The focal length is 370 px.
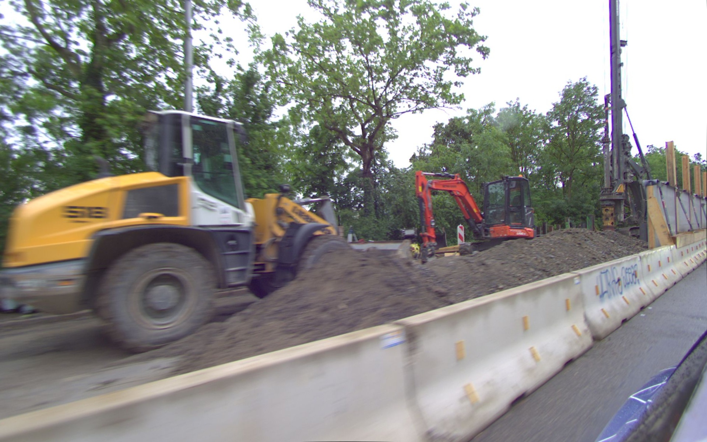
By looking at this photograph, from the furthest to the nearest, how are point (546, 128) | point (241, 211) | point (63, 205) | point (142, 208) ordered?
point (546, 128), point (241, 211), point (142, 208), point (63, 205)

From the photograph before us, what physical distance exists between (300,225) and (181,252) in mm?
1977

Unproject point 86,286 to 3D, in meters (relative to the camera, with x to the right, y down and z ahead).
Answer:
(-3.20, 0.81, 4.46)

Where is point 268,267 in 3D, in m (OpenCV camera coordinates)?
(-1.36, 0.83, 6.22)

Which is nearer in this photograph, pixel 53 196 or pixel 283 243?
pixel 53 196

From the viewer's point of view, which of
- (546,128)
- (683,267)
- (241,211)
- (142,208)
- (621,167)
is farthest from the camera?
(546,128)

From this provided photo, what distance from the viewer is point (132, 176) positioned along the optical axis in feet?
15.9

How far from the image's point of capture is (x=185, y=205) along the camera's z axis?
5094mm

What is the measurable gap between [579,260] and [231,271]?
634 centimetres

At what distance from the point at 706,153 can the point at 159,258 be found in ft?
301

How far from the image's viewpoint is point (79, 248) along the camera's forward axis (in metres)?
4.04

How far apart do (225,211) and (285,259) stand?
4.12 feet

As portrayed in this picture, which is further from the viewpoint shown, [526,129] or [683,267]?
[526,129]

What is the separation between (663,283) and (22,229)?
10.4m

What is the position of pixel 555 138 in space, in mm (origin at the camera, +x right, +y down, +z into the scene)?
(20963, -7661, 37060)

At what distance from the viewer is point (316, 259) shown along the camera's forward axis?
525 centimetres

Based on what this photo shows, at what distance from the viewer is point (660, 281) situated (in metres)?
7.37

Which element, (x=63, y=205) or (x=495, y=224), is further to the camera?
(x=495, y=224)

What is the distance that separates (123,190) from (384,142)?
48.1ft

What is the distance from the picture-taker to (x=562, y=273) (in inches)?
227

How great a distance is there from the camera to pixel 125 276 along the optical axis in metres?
4.18

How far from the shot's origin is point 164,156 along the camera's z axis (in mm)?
6014

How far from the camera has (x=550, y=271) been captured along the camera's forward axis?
5719mm
